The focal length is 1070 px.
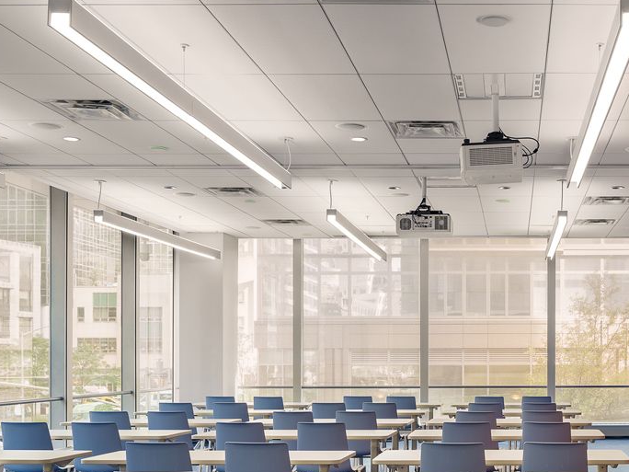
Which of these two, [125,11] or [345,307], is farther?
[345,307]

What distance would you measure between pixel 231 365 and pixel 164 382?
1094mm

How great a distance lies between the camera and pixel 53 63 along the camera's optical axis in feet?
23.2

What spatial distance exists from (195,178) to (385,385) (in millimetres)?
6822

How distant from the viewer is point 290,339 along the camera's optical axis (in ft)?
57.2

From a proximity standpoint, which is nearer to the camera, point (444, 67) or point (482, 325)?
point (444, 67)

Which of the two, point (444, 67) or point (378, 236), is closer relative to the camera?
point (444, 67)

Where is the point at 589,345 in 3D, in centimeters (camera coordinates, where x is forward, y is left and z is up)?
(1717, -441, -176)

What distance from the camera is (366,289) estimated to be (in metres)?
17.5

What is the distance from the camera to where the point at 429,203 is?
13394 mm

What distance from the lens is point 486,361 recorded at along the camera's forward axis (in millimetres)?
17184

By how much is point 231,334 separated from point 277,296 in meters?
1.02

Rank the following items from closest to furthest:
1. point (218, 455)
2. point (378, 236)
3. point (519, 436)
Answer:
point (218, 455)
point (519, 436)
point (378, 236)

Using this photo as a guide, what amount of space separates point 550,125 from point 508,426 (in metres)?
2.59

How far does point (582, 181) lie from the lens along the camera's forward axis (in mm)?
11739

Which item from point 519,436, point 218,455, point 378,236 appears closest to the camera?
point 218,455

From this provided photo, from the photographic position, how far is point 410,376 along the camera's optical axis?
17236 mm

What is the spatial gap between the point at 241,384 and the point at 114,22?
1176 cm

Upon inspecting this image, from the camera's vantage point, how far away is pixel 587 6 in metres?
5.81

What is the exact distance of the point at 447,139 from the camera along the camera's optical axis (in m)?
9.39

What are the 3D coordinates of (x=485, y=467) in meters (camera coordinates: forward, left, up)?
(6.91, -1.10, -1.50)

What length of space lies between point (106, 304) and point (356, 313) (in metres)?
4.55

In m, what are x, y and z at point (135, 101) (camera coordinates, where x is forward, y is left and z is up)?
(8.08, 1.34, 1.01)
